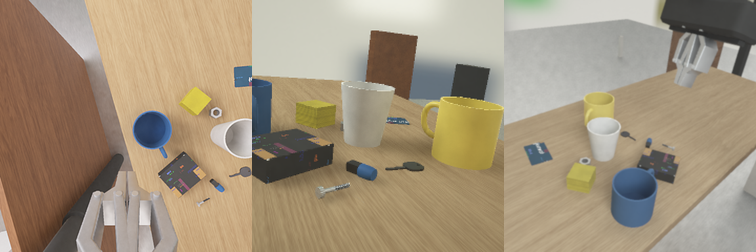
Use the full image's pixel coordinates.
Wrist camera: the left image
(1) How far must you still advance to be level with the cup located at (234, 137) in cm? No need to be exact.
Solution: 25cm
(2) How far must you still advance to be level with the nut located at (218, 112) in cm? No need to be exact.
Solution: 28cm
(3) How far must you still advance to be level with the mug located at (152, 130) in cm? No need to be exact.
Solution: 28cm
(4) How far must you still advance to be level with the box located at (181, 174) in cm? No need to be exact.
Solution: 22cm
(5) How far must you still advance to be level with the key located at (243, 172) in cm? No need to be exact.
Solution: 23cm
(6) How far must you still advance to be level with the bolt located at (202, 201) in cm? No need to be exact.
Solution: 21cm
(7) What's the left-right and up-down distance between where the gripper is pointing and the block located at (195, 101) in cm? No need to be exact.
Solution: 17cm to the right and 3cm up
